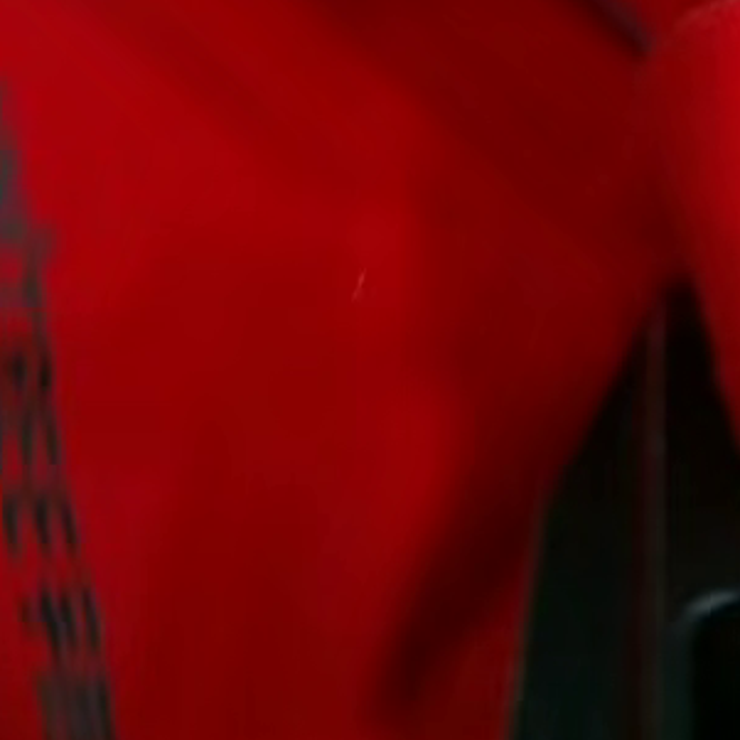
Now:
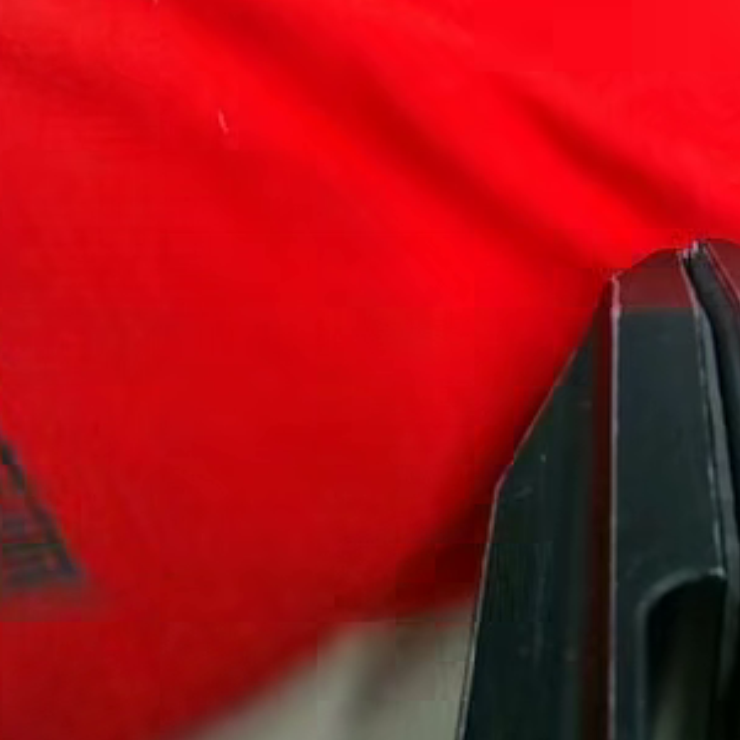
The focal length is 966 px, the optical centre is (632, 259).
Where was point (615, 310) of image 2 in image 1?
moved
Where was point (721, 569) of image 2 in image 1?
on the gripper
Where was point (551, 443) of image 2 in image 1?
on the gripper
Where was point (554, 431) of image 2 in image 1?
on the gripper
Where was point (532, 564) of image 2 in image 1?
on the gripper
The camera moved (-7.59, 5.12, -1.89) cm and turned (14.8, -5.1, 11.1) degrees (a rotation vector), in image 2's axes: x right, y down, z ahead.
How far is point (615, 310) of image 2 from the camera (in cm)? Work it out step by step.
In image 1: it moved, so can't triangulate
Depth by eye ≈ 7.3 cm
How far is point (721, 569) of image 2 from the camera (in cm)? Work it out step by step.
In image 1: it moves with the camera, so can't triangulate
Depth by eye ≈ 5.7 cm
